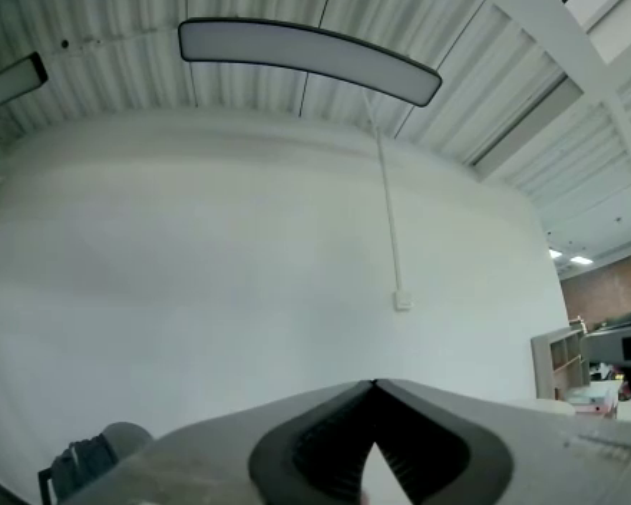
Query: How far off is the point at (463, 215) from whoever took this picture, in metres?
Result: 1.28 m or so.
Query: How far back from the lens is the bare white wall at pixel (187, 271), in metres?
Result: Around 0.88 m.
Query: the point at (506, 180) vs the point at (418, 223), which is further away
Result: The more distant is the point at (506, 180).
Query: From where this photo was taken, how far away is the point at (247, 197), in metres?
Result: I'd say 1.06 m.
